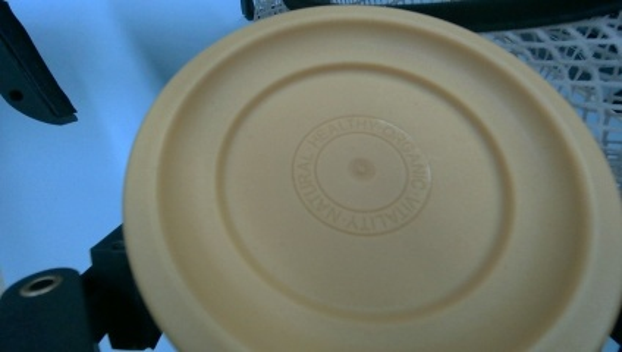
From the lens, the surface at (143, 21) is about 318 mm away.
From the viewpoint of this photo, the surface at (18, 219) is 200 mm away.
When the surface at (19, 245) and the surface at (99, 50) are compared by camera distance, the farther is the surface at (99, 50).
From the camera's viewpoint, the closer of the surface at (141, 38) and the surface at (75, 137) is the surface at (75, 137).
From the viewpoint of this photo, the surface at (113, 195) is 215 mm away.
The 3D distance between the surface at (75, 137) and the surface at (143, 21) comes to 151 mm.
